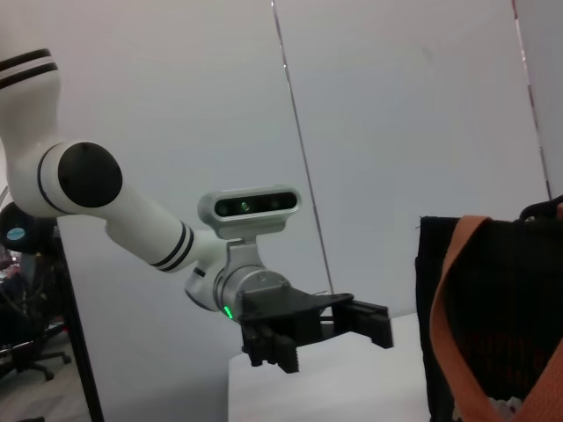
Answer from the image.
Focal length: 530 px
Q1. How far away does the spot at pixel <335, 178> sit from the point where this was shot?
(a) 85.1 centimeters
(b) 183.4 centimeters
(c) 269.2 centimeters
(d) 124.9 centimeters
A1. a

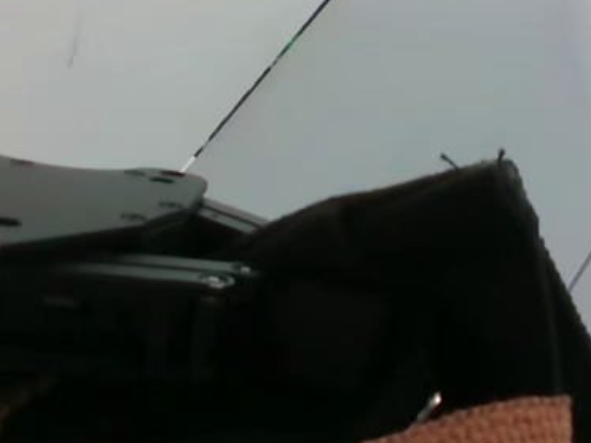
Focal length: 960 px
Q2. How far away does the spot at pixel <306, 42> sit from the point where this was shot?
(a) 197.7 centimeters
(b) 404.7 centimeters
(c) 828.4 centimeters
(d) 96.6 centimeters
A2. d

